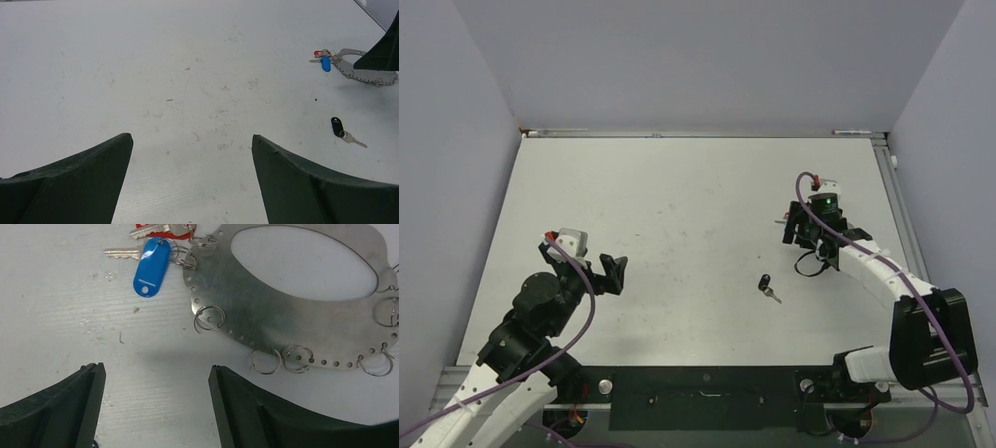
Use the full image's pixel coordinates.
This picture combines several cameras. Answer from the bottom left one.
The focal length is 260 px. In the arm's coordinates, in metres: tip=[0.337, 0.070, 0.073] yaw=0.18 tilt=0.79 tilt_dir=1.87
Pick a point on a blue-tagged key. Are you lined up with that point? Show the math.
Blue-tagged key: at (153, 267)
Going straight down, the gripper lands at: (167, 350)
Gap right in the picture ≈ -0.011 m
Gap up in the picture ≈ 0.069 m
Picture right, in the arm's axes = (cos(yaw), sin(yaw)) = (cos(0.18), sin(0.18)) = (0.984, 0.179)
Picture up, in the arm's axes = (-sin(yaw), cos(yaw)) = (-0.179, 0.984)
Move = gap right × picture right + gap up × picture up = -0.011 × (0.984, 0.179) + 0.069 × (-0.179, 0.984) = (-0.023, 0.066) m
Target = tip + move = (0.337, 0.070) + (-0.023, 0.066) = (0.314, 0.136) m
Length of the move = √((-0.023)² + 0.066²) = 0.070 m
Lined up (within 0.02 m)? 0.070 ≥ 0.02, so no
